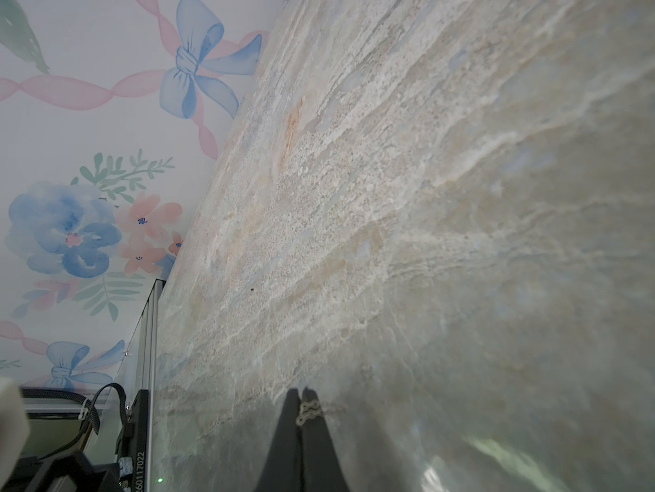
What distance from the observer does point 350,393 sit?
0.107m

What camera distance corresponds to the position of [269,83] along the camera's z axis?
0.296m

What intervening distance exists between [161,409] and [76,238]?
0.308m

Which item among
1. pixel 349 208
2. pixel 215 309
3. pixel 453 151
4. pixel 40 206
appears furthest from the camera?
pixel 40 206

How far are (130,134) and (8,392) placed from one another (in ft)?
1.324

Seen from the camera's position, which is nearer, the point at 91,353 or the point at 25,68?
the point at 25,68

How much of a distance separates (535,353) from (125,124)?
0.492m

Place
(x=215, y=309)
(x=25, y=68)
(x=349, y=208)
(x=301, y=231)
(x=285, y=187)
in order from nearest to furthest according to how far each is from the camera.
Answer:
(x=349, y=208) < (x=301, y=231) < (x=285, y=187) < (x=215, y=309) < (x=25, y=68)

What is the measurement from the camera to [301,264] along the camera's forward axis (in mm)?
157

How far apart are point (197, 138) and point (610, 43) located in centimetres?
46.3

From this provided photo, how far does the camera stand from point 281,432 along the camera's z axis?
7.2 centimetres

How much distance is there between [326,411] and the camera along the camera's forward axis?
0.370 ft

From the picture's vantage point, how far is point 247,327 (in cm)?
18.4

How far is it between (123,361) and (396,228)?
0.613 m

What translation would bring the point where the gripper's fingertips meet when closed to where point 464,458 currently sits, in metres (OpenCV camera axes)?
(0.043, 0.001, -0.020)

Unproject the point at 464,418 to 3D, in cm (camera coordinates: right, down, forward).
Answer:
(3.7, 4.3, 7.8)

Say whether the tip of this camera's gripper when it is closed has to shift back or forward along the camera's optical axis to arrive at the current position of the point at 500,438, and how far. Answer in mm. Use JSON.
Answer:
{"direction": "back", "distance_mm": 23}

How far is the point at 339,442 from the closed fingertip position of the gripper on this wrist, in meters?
0.023

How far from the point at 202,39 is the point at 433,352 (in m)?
0.472

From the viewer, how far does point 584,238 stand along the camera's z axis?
0.071 m

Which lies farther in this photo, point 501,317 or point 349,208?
point 349,208

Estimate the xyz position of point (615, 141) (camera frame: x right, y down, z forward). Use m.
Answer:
(0.069, -0.024, 0.073)

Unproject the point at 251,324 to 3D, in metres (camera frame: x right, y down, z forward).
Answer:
(-0.052, 0.049, 0.182)

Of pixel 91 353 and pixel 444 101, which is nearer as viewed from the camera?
pixel 444 101

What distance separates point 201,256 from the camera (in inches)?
12.44

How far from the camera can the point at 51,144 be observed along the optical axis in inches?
13.39

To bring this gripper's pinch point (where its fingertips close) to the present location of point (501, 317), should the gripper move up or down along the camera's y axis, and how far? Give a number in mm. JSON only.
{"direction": "up", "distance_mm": 33}
